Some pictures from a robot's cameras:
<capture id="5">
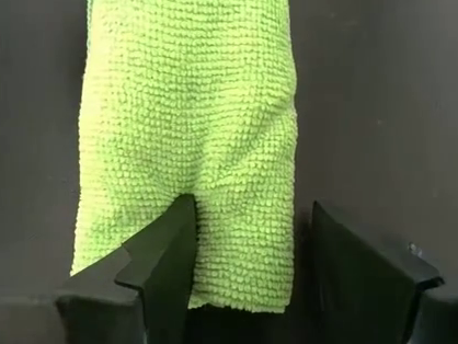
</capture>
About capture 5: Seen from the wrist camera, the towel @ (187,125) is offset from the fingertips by 2 cm left.
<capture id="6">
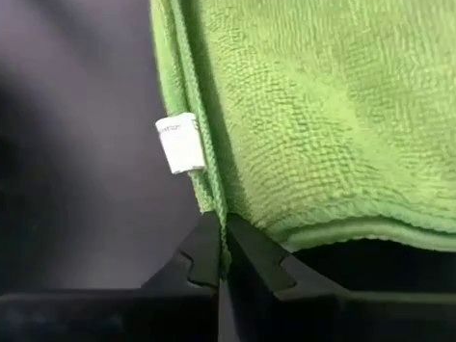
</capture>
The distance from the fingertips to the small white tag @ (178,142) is 3 cm.
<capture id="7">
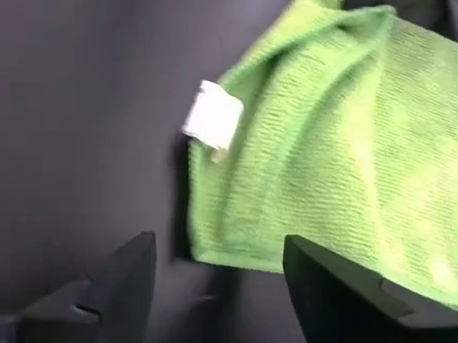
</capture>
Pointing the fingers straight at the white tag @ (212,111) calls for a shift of 0 cm left and 4 cm up.
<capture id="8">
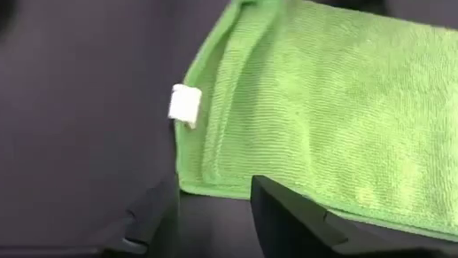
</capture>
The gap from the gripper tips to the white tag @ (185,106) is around 8 cm.
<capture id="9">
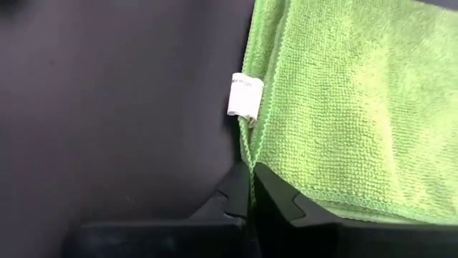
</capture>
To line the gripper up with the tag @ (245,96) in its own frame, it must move 3 cm up.
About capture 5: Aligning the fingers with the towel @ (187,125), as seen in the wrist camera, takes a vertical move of 3 cm up.
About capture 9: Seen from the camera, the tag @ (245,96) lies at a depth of 12 cm.
